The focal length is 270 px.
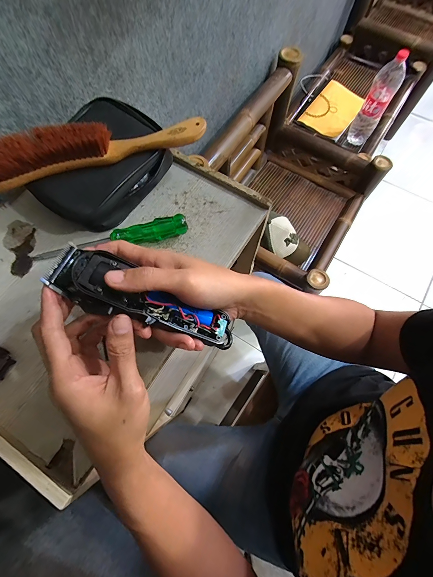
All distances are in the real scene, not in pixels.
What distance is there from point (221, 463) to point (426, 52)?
1.950 metres

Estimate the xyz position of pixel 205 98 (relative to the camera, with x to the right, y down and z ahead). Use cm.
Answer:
(-2.8, -48.8, 68.2)

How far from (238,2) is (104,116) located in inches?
21.52

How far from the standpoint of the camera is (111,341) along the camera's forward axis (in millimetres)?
230

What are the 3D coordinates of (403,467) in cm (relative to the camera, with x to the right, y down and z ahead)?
(16.9, 16.2, 24.1)

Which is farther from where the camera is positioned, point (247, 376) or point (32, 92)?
point (247, 376)

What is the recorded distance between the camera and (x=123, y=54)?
0.438m

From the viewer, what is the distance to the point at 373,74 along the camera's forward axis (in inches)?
47.61

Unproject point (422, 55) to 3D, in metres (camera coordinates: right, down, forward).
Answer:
(0.984, -1.114, 1.271)

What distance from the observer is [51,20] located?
33.3cm

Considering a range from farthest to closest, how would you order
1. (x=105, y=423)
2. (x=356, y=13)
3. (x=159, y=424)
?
(x=356, y=13)
(x=159, y=424)
(x=105, y=423)

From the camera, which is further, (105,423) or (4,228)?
(4,228)

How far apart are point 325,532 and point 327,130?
4.686 feet

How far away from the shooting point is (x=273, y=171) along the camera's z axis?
3.669ft

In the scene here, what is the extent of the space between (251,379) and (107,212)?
33.87 inches

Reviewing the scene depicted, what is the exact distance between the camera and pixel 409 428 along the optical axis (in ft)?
0.859

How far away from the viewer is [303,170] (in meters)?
1.094

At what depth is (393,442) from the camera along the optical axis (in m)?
0.270

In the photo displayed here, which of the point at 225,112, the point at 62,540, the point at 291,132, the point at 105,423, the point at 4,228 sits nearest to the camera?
the point at 105,423

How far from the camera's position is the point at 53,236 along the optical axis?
34.5 centimetres

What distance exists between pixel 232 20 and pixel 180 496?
0.913 meters

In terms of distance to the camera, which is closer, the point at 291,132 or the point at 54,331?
the point at 54,331

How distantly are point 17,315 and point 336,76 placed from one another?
1634 millimetres
